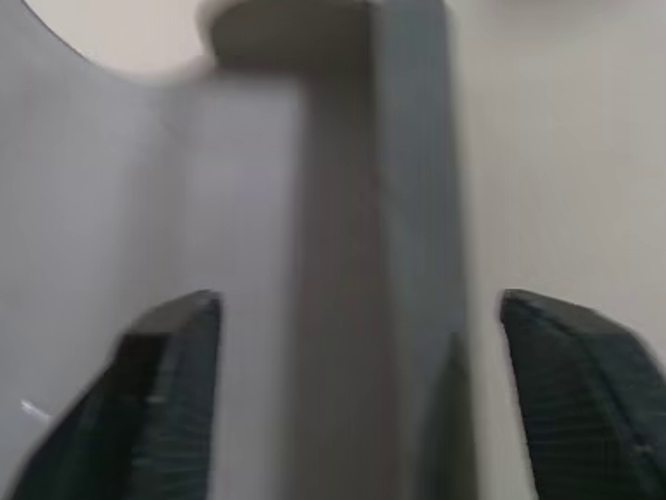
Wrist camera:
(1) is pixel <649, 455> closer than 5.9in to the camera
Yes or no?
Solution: yes
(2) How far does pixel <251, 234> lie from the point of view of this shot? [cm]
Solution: 14.7cm
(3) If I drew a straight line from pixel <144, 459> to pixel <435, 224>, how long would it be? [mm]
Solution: 68mm
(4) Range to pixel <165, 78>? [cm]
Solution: 17.0cm
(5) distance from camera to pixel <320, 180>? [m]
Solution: 0.153m
